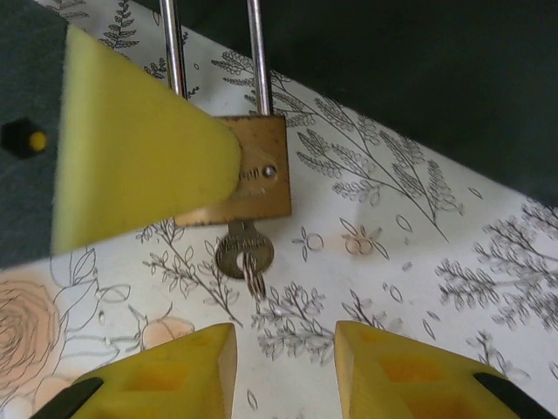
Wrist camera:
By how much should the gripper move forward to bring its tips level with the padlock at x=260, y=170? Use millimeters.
I'd say 9 mm.
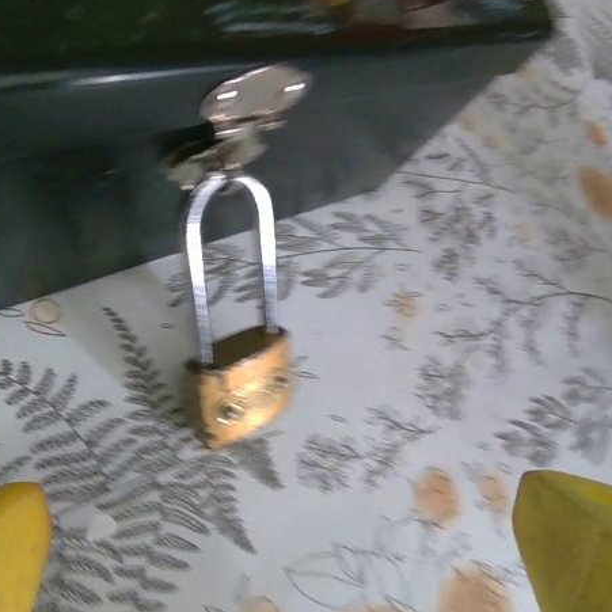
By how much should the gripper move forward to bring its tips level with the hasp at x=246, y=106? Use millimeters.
I'd say 35 mm.
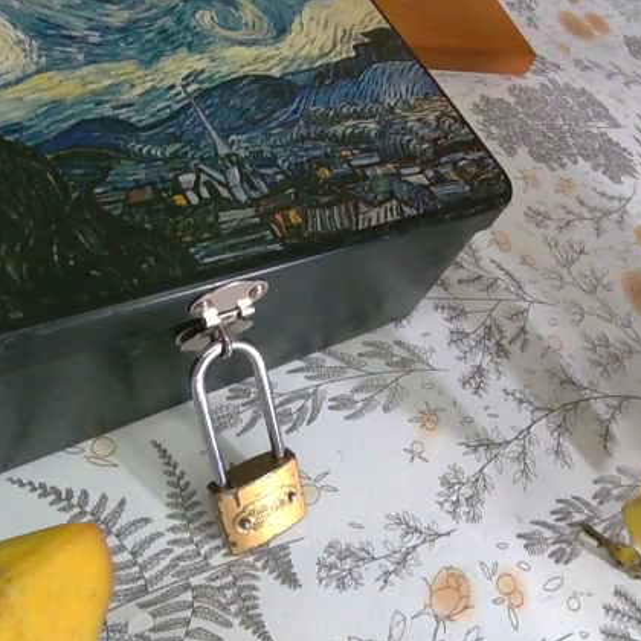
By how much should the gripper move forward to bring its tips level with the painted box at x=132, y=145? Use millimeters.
I'd say 99 mm.
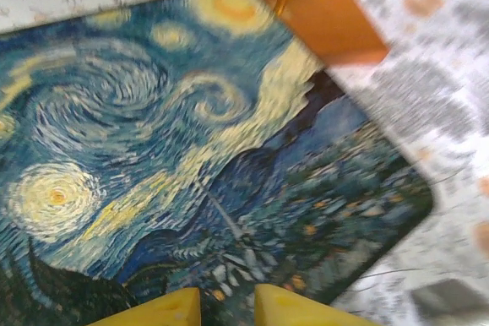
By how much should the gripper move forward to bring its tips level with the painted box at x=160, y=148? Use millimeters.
I'd say 62 mm.
